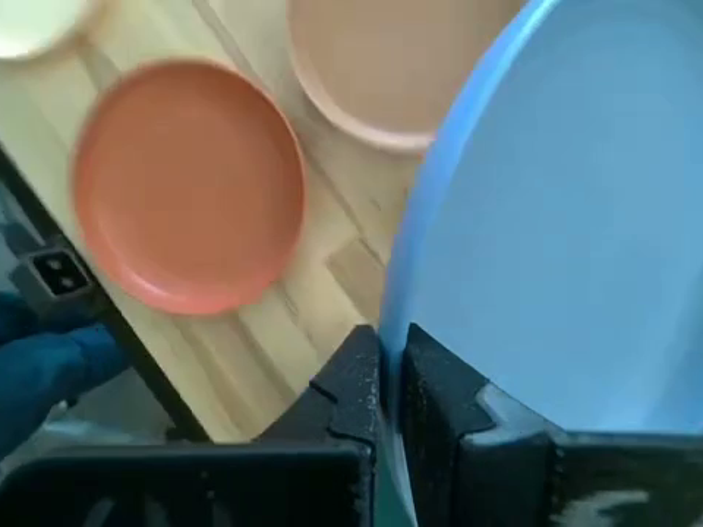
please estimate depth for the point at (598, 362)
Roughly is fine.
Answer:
approx. 167 millimeters
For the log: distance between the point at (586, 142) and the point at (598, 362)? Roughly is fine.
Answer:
approx. 80 millimeters
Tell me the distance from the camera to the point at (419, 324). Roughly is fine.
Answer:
approx. 114 millimeters
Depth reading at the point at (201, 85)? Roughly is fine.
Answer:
approx. 366 millimeters
